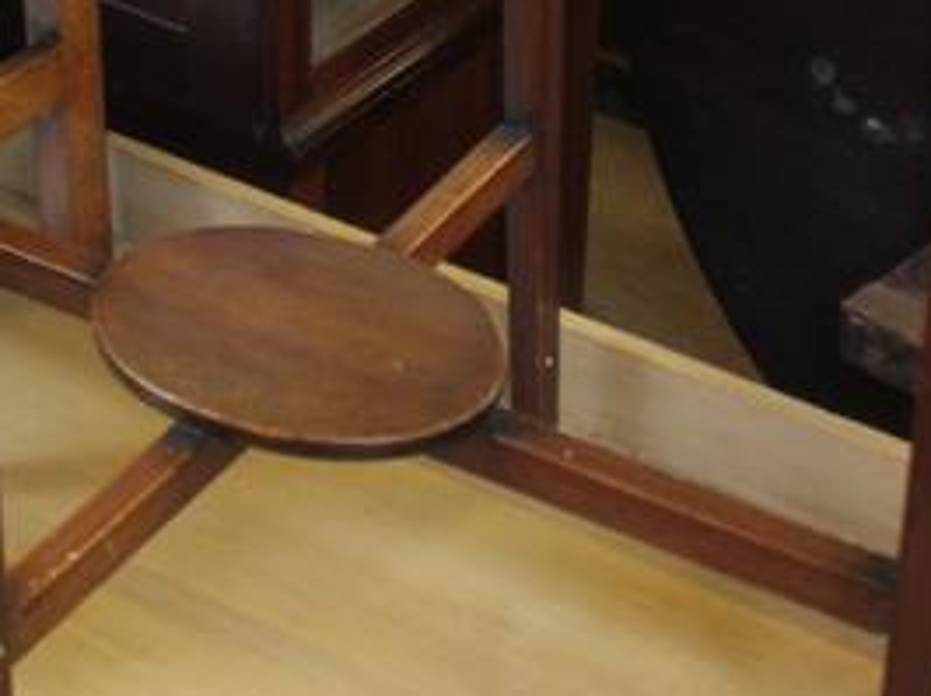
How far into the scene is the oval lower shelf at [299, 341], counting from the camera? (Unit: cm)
It's roughly 166.4 centimetres from the lens.

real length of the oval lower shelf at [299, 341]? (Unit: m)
Probably 0.179 metres.

